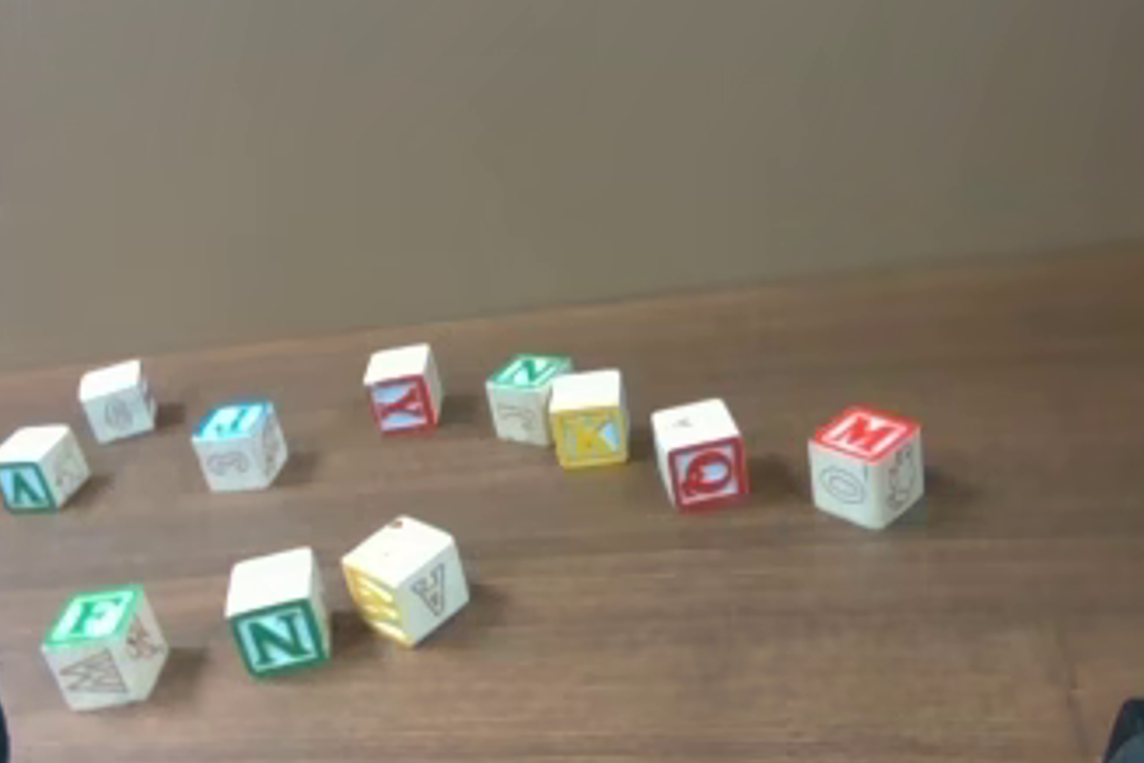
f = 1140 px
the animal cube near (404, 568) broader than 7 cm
no

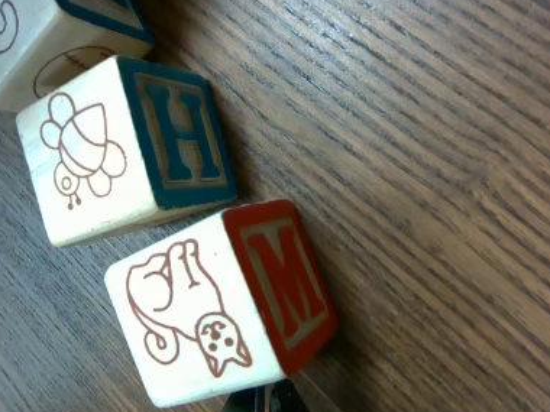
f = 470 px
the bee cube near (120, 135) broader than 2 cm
yes

